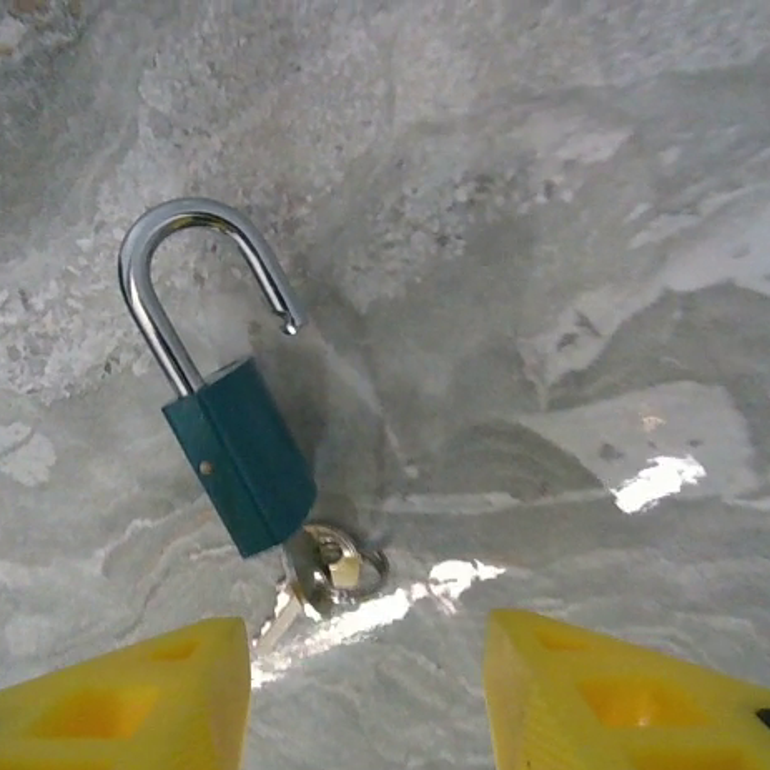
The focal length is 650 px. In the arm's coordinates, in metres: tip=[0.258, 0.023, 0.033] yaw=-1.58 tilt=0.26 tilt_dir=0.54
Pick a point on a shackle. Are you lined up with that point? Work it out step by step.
Shackle: at (195, 283)
Spot straight below the gripper: (383, 570)
Offset right in the picture ~ -0.029 m
Offset up in the picture ~ 0.051 m
Picture right, in the arm's axes = (cos(yaw), sin(yaw)) = (cos(-1.58), sin(-1.58)) = (-0.009, -1.000)
Picture up, in the arm's axes = (-sin(yaw), cos(yaw)) = (1.000, -0.009)
Move = offset right * picture right + offset up * picture up = -0.029 * (-0.009, -1.000) + 0.051 * (1.000, -0.009) = (0.051, 0.029) m
Goal = tip + move = (0.258, 0.023) + (0.051, 0.029) = (0.309, 0.052) m
Length of the move = sqrt(0.051**2 + 0.029**2) = 0.059 m
Lined up (within 0.02 m)? 0.059 >= 0.02, so no
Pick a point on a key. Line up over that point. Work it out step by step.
Key: at (325, 574)
Spot straight below the gripper: (383, 570)
Offset right in the picture ~ -0.010 m
Offset up in the picture ~ -0.001 m
Picture right, in the arm's axes = (cos(yaw), sin(yaw)) = (cos(-1.58), sin(-1.58)) = (-0.009, -1.000)
Picture up, in the arm's axes = (-sin(yaw), cos(yaw)) = (1.000, -0.009)
Move = offset right * picture right + offset up * picture up = -0.010 * (-0.009, -1.000) + (-0.001) * (1.000, -0.009) = (-0.001, 0.010) m
Goal = tip + move = (0.258, 0.023) + (-0.001, 0.010) = (0.257, 0.033) m
Length of the move = sqrt((-0.001)**2 + 0.010**2) = 0.010 m
Already lined up (within 0.02 m)? 0.010 < 0.02, so yes
